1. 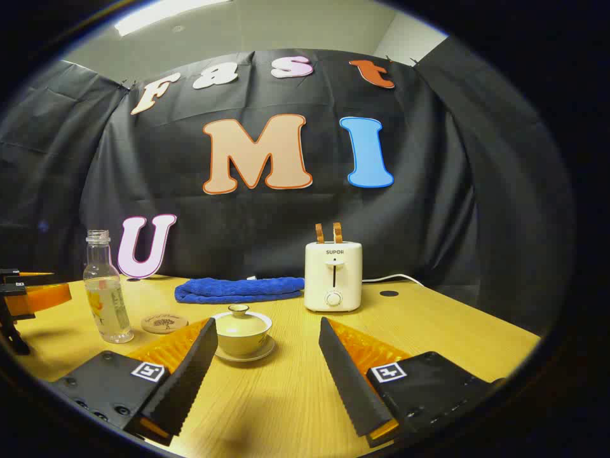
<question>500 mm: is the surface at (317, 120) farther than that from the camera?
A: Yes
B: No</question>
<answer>A</answer>
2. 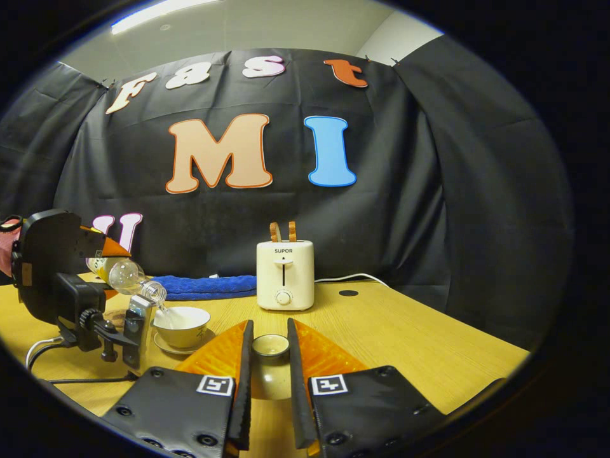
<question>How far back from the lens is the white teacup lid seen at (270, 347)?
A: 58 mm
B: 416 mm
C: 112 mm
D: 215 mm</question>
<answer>C</answer>
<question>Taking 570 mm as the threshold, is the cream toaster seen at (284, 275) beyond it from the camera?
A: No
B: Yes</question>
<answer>A</answer>
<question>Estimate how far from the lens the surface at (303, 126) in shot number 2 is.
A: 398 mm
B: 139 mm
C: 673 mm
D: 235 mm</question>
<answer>C</answer>
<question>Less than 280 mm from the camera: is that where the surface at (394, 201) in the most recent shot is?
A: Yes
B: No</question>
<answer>B</answer>
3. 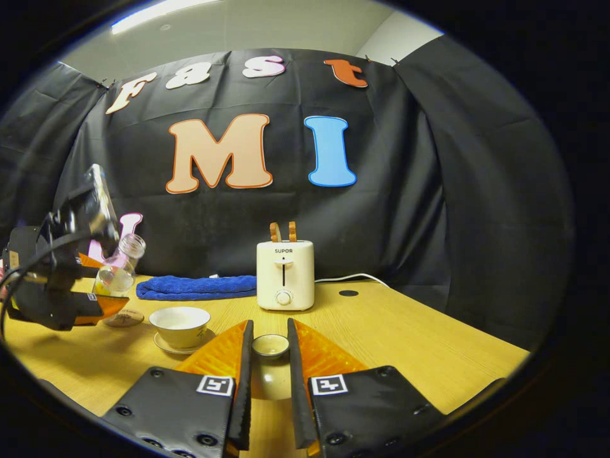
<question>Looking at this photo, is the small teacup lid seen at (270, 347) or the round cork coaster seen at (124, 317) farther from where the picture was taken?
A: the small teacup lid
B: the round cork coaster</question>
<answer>B</answer>
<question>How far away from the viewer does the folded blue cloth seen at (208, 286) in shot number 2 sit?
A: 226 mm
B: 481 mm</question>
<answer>B</answer>
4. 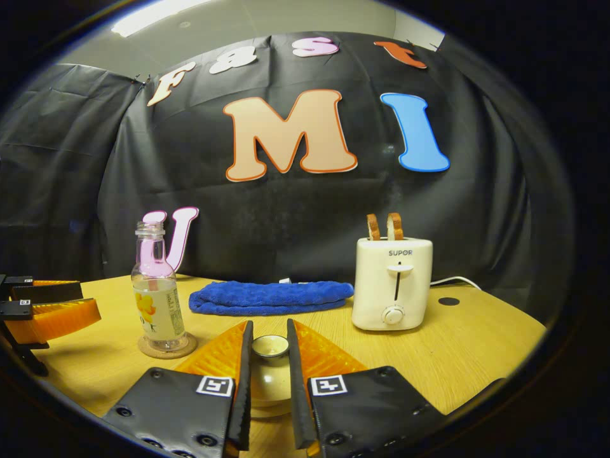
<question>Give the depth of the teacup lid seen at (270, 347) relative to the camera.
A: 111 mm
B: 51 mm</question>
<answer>A</answer>
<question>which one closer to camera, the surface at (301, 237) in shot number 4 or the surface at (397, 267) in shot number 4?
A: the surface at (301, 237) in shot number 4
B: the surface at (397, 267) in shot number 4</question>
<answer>B</answer>
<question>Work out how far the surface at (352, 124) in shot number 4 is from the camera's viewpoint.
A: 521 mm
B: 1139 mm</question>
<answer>A</answer>
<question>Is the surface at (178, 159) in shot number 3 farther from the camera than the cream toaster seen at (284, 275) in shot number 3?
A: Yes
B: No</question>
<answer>A</answer>
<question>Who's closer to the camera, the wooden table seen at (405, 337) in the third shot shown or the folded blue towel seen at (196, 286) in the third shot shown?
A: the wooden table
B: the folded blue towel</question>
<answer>A</answer>
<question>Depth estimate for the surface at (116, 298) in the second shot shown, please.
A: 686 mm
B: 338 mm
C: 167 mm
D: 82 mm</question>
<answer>B</answer>
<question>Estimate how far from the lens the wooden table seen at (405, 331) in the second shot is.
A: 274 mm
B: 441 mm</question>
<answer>A</answer>
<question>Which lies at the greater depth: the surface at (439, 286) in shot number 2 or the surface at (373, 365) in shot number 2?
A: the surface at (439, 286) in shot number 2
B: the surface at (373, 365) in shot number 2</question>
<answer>A</answer>
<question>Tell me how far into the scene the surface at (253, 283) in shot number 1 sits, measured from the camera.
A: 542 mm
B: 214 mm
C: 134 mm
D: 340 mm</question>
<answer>A</answer>
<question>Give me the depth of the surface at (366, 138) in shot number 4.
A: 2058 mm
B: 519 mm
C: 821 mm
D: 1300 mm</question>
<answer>B</answer>
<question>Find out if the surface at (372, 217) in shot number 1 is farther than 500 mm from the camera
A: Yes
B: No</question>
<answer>A</answer>
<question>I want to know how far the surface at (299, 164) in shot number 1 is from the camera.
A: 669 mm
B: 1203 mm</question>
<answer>A</answer>
